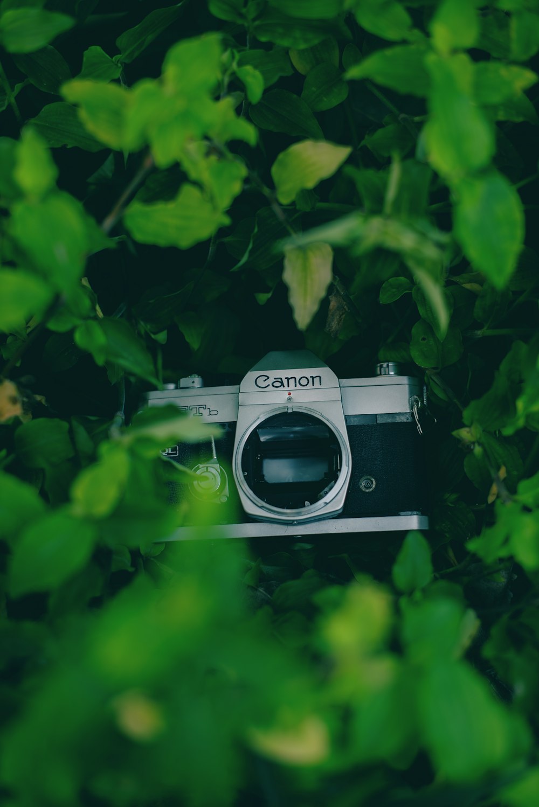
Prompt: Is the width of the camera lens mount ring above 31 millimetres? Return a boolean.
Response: True

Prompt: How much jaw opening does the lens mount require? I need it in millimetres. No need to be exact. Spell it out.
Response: Sixty-four millimetres

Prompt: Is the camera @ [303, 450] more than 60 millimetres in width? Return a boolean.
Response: True

